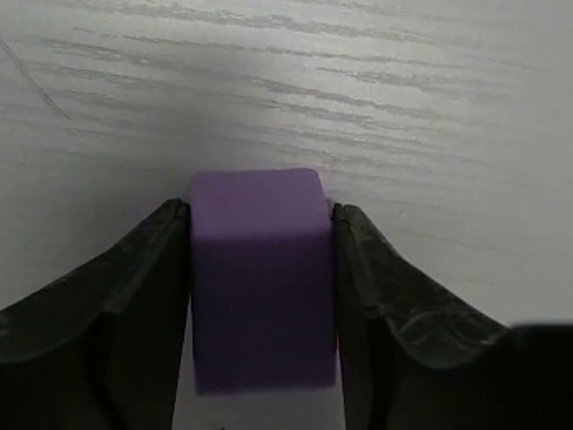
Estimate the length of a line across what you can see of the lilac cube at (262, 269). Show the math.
True size: about 4.7 cm
Edge pixels: (260, 172), (265, 389)
Size in pixels = sqrt((265 - 260)^2 + (389 - 172)^2) = 217 px
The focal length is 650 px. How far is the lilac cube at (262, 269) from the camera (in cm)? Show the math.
Depth = focal length * true size / size in pixels = 650 * 4.7 / 217 = 14.1 cm
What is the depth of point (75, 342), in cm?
6.9
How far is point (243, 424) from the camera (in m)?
0.156
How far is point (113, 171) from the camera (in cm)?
14.8
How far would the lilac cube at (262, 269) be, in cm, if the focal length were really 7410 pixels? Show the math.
Depth = focal length * true size / size in pixels = 7410 * 4.7 / 217 = 160.5 cm
